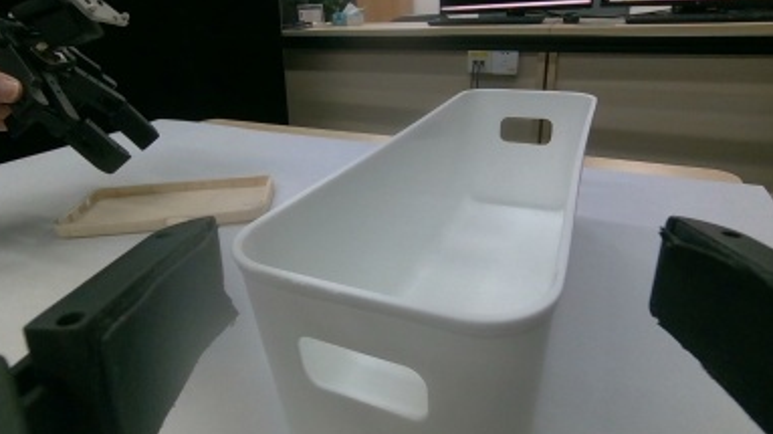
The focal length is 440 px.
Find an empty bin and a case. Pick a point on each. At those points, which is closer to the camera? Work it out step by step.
Empty bin: pixel (445, 241), depth: about 32.5 cm
Case: pixel (166, 204), depth: about 40.3 cm
Compare the depths: 32.5 < 40.3
Closer: empty bin
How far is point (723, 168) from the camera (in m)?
1.360
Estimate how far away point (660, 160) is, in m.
1.423
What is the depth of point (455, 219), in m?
0.351
